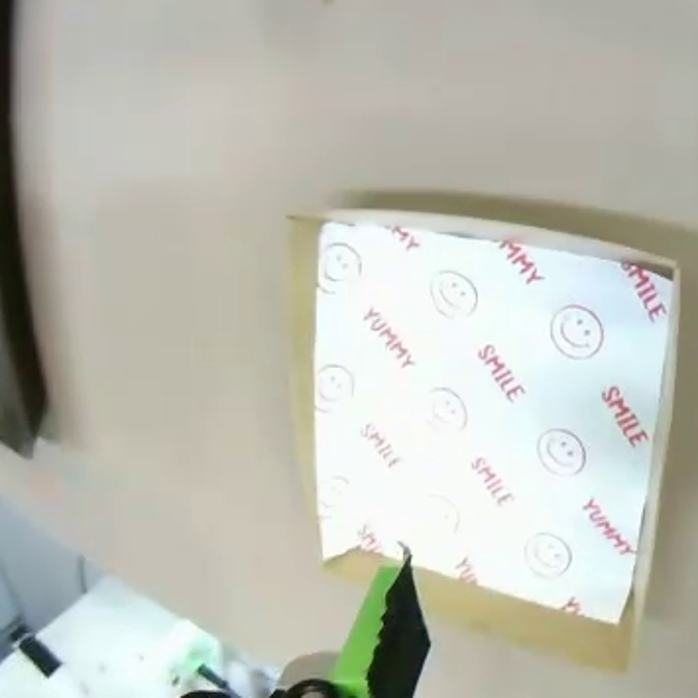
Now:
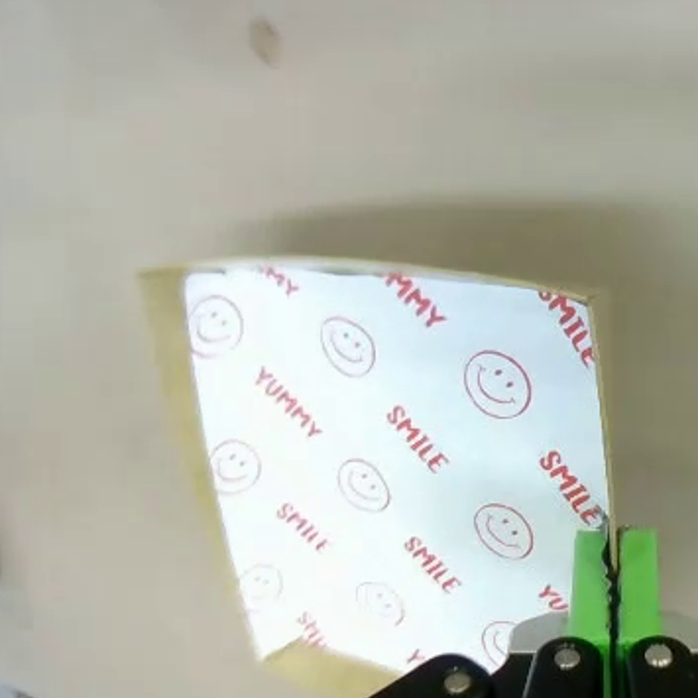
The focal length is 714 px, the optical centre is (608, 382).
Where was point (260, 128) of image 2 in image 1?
[315, 63]
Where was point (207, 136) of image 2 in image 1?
[271, 66]
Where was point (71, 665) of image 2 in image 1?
[117, 530]
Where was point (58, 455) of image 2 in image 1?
[126, 337]
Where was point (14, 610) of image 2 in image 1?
[75, 472]
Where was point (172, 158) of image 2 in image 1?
[241, 82]
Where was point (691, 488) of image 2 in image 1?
[675, 472]
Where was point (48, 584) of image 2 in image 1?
[106, 453]
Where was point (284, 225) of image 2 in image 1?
[328, 155]
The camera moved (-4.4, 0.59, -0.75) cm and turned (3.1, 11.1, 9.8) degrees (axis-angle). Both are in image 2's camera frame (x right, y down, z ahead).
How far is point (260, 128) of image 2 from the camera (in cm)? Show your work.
Match in image 1: (315, 63)
Lens distortion: too large to triangulate
Estimated depth ~ 20.3 cm
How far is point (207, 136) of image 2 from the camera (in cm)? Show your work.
Match in image 1: (271, 66)
Lens distortion: too large to triangulate
Estimated depth ~ 20.5 cm
